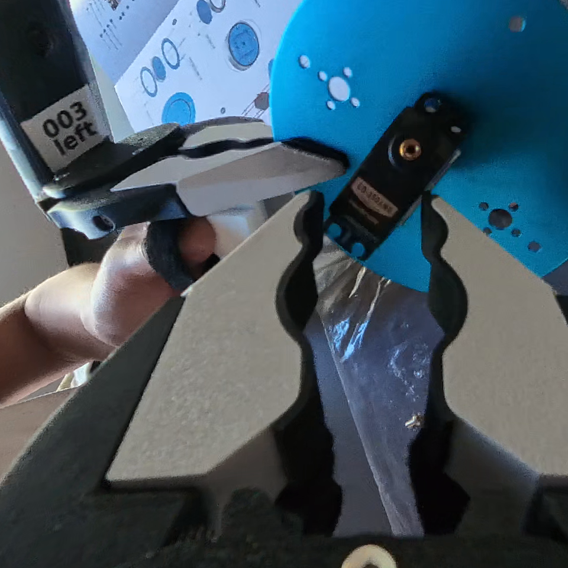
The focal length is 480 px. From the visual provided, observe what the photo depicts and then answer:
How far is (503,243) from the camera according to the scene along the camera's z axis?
151 millimetres

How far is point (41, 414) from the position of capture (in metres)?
0.471

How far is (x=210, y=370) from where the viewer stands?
8.4 cm

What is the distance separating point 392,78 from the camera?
0.141 metres

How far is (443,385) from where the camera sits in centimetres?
7.3
